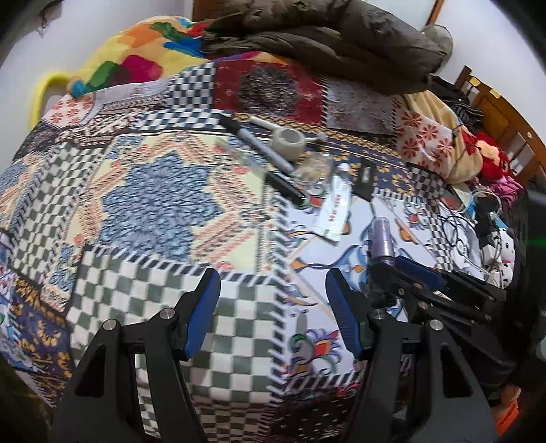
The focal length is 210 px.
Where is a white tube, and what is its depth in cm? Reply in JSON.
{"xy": [336, 211], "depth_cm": 20.9}
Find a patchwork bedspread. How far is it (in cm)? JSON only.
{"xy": [147, 204], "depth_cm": 17.8}
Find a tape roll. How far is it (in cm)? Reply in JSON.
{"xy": [289, 141], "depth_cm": 22.9}
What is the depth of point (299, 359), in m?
0.133
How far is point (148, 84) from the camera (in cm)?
33.3
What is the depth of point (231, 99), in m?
0.332
